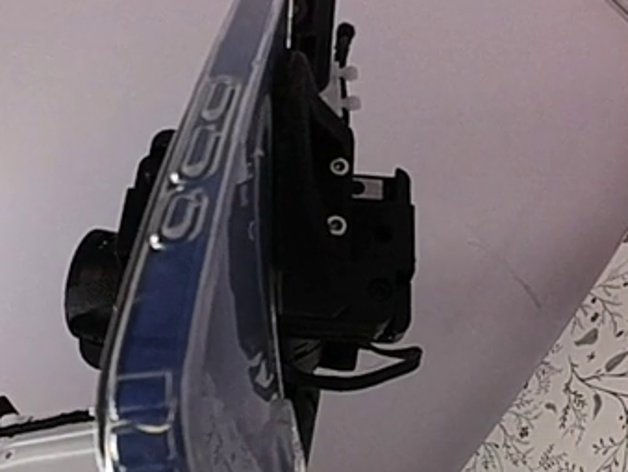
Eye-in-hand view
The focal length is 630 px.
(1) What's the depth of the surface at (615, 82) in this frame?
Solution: 67.3 cm
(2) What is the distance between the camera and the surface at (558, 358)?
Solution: 61.1 cm
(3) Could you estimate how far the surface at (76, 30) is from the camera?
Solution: 60.4 cm
